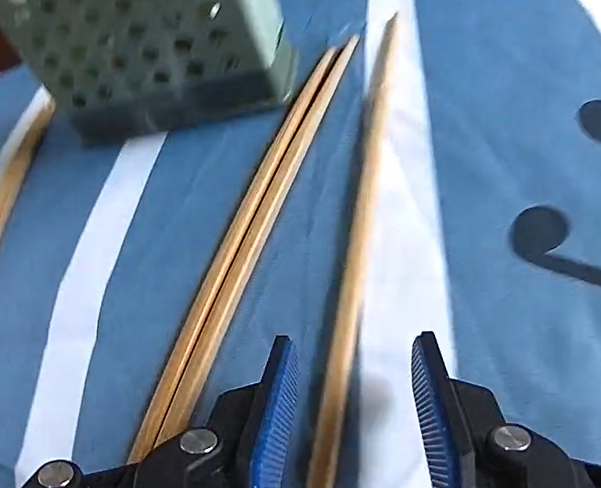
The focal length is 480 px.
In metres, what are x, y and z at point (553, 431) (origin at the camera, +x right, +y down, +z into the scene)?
(0.068, 0.053, 0.113)

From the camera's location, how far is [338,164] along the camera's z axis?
194mm

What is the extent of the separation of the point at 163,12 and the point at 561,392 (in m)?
0.206

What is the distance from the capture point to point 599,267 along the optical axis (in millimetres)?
135

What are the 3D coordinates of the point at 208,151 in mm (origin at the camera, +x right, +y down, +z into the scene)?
(-44, -43, 222)

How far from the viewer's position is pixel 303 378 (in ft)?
0.476

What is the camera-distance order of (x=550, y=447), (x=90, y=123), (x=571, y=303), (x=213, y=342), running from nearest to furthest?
(x=550, y=447) < (x=571, y=303) < (x=213, y=342) < (x=90, y=123)

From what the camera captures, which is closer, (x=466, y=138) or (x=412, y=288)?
(x=412, y=288)

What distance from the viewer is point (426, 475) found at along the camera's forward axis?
117mm

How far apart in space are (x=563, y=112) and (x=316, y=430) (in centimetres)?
16.0

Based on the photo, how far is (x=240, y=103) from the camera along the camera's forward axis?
227 millimetres

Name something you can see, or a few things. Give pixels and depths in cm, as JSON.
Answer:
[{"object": "single chopstick", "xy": [364, 211], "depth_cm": 17.3}, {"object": "green perforated utensil holder", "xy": [130, 8], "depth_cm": 18.4}]

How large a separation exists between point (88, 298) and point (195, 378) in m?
0.070

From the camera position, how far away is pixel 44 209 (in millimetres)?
238

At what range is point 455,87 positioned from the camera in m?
0.204

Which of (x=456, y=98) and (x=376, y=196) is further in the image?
(x=456, y=98)

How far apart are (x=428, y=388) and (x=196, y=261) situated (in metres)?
0.112

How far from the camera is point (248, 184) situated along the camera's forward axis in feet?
0.658
